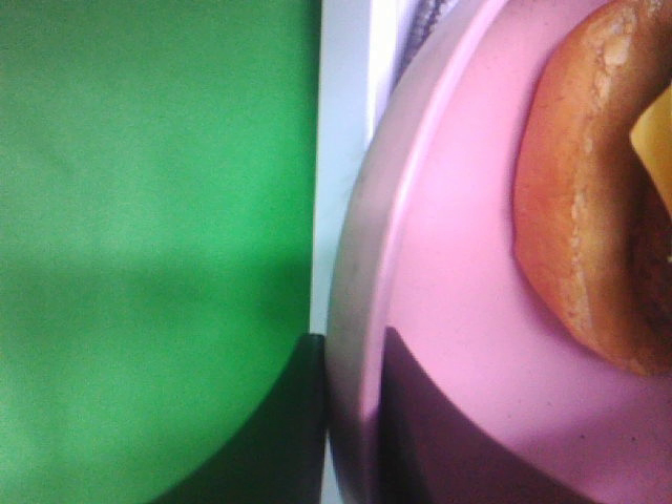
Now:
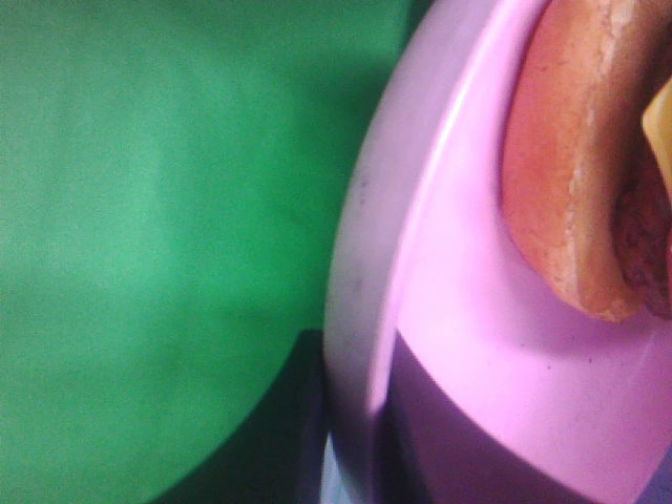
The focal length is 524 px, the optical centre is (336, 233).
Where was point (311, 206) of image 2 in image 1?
[234, 298]
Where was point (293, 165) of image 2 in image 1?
[189, 253]
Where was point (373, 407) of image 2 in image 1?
moved
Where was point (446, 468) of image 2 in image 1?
on the gripper
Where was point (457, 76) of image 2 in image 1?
moved
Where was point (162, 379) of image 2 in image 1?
out of view
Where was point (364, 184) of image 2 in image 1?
moved
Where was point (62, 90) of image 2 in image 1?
out of view
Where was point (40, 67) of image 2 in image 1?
out of view
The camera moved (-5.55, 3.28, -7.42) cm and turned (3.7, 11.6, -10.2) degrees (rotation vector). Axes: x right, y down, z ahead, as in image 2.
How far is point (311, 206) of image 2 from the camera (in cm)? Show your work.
Same point in image 1: (234, 298)
Lens distortion: small
Corrected for the turn = (234, 298) rotated by (-3.7, -11.6, 10.2) degrees = (103, 308)
Shift in x = 103 − 311 = -208 px
Pixels from centre = 103 − 336 = -233 px
Depth = (focal length × move right − pixels from centre × move ahead) ÷ shift = (524 × (-5.55) − (-233) × (-7.42)) ÷ (-208) = (-2908.2 − 1728.86) ÷ (-208) = -4637.06 ÷ (-208) = 22.3 cm
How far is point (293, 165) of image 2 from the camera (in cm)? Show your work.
Same point in image 1: (189, 253)
Lens distortion: small
Corrected for the turn = (189, 253) rotated by (-3.7, -11.6, 10.2) degrees = (61, 251)
Shift in x = 61 − 293 = -232 px
Pixels from centre = 61 − 336 = -275 px
Depth = (focal length × move right − pixels from centre × move ahead) ÷ shift = (524 × (-5.55) − (-275) × (-7.42)) ÷ (-232) = (-2908.2 − 2040.5) ÷ (-232) = -4948.7 ÷ (-232) = 21.3 cm
